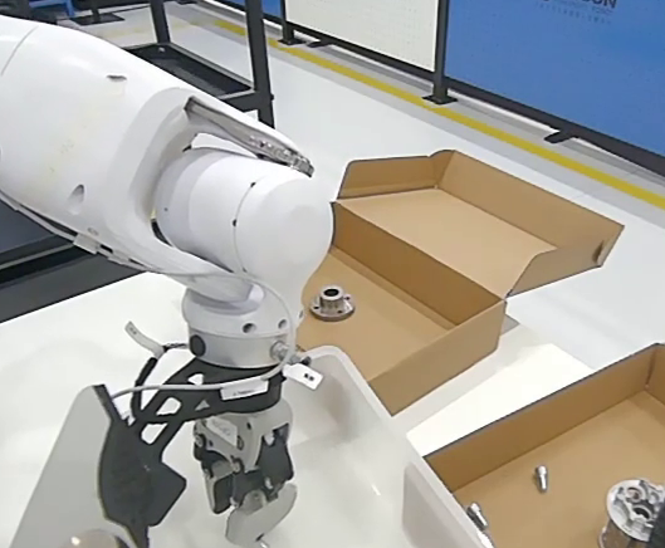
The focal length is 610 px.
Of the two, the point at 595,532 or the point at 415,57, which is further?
the point at 415,57

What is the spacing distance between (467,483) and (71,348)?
17.11 inches

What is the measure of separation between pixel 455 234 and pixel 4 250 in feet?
4.245

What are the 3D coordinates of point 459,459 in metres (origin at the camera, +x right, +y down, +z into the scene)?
(0.104, 0.163, 0.500)

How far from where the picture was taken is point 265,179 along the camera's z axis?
0.361 metres

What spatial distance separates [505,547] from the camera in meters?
0.459

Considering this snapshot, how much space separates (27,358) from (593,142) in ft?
7.136

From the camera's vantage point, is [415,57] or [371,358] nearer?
[371,358]

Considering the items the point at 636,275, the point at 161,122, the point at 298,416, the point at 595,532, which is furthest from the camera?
the point at 636,275

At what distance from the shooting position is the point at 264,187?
35.6 cm

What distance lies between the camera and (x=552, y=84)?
91.74 inches

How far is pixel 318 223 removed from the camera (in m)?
0.385

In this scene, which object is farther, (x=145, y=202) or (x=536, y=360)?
(x=536, y=360)

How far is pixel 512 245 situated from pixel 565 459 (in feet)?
1.065

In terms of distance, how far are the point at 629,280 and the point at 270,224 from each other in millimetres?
1518

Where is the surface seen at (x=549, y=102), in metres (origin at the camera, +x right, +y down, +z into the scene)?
(0.850, -0.671, 2.359)

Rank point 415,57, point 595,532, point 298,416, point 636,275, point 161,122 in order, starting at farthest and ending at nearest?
point 415,57 → point 636,275 → point 298,416 → point 595,532 → point 161,122

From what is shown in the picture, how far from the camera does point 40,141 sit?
35.6 centimetres

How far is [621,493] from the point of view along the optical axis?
0.426 metres

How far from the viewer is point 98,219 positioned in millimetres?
360

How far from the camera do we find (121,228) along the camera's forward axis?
0.366 m

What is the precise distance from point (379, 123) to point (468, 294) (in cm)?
197.2

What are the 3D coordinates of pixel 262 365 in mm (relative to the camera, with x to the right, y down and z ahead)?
(-48, 65, 416)
